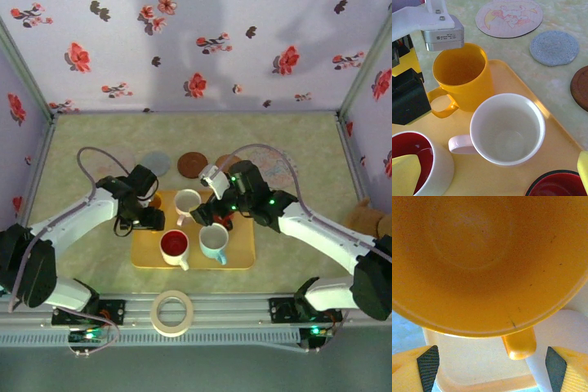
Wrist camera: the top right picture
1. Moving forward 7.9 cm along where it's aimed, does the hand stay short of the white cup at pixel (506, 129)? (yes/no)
yes
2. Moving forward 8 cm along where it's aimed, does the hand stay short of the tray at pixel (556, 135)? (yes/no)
yes
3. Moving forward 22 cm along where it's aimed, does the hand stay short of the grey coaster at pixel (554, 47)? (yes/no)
yes
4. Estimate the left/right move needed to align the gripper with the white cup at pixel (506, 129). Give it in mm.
right by 17 mm
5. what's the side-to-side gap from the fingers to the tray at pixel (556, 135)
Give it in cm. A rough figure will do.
right by 10 cm
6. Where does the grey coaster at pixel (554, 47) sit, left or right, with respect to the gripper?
right
